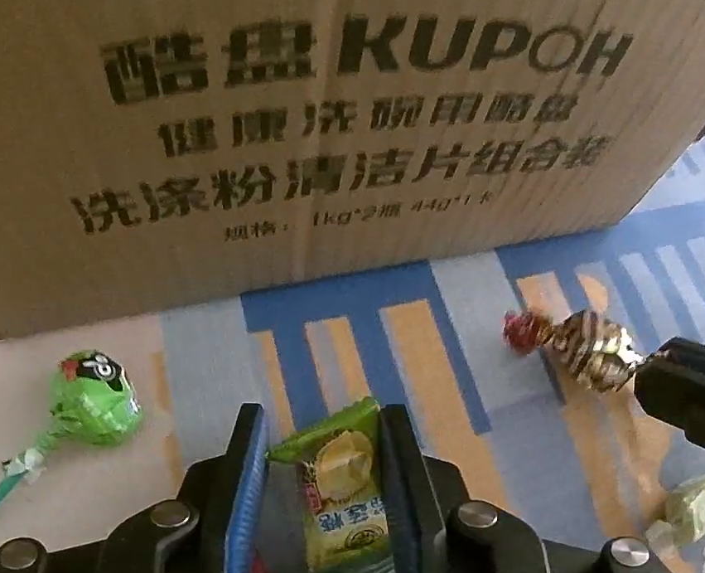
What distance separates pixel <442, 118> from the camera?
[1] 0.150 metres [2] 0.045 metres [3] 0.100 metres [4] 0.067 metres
[3] 0.100 metres
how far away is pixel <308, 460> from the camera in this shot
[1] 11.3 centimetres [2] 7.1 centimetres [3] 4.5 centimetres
[1] 11.3 centimetres
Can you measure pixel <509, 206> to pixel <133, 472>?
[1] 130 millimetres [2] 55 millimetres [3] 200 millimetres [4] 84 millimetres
[1] 130 millimetres
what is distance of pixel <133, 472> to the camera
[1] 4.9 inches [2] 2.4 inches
[1] 4.9 inches
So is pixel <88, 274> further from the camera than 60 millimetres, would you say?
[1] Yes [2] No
[1] Yes
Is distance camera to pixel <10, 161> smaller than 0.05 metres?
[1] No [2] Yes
[1] No
